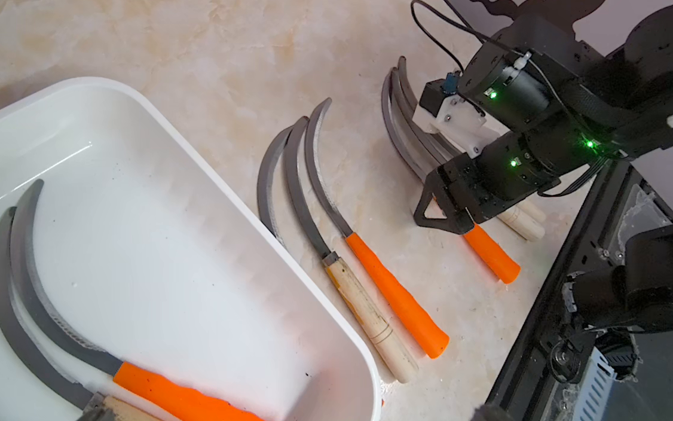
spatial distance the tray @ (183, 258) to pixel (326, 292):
14.4 cm
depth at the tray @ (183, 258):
35.0 cm
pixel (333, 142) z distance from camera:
47.9 cm
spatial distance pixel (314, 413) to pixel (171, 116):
29.8 cm
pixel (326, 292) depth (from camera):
40.7 cm
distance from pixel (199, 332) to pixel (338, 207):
19.4 cm
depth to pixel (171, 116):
39.2 cm
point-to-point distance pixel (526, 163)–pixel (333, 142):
20.2 cm
